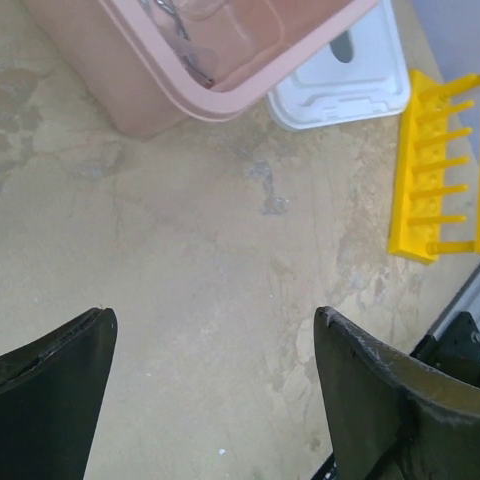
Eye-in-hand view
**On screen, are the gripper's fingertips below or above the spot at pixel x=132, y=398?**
above

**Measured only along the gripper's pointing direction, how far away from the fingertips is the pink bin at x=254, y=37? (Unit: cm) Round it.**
33

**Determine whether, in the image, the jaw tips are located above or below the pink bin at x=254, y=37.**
below

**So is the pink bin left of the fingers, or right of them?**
right

